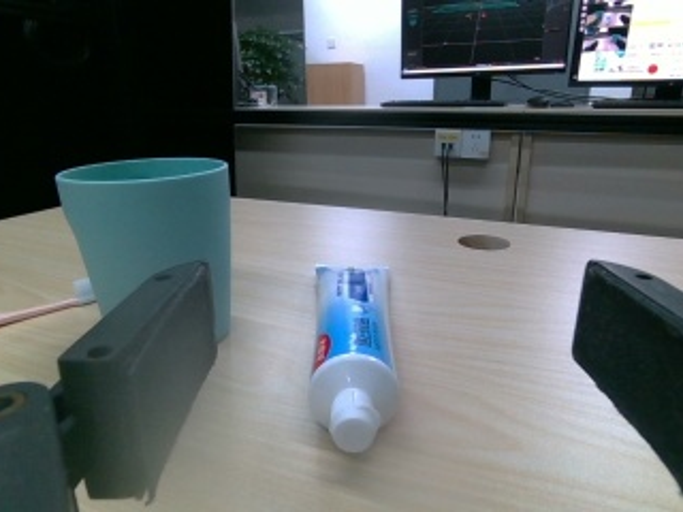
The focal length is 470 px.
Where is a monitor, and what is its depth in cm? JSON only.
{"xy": [468, 37], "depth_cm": 165.5}
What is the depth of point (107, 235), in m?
0.217
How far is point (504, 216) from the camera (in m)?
1.470
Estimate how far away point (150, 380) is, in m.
0.069
